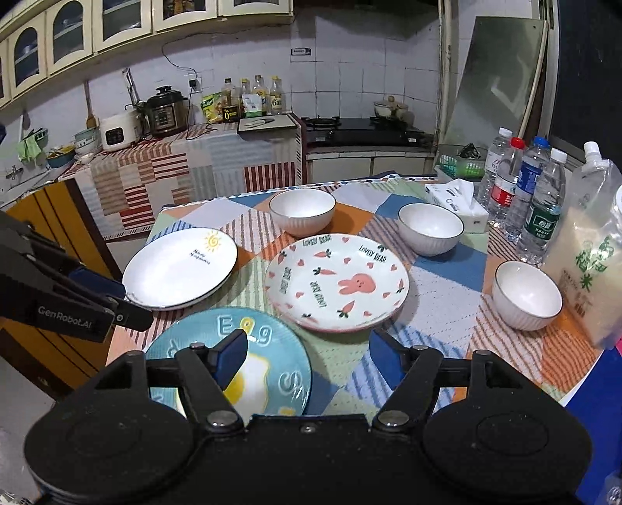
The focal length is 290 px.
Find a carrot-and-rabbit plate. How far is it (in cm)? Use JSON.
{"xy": [336, 282], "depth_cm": 42.0}
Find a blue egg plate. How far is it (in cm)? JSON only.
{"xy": [257, 380], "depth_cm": 29.9}
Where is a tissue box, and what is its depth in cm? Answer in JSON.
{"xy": [459, 202], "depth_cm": 51.4}
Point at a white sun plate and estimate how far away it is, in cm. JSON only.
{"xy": [181, 268], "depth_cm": 45.8}
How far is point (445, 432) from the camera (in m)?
0.048
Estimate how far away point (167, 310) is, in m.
0.392
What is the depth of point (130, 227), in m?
1.346
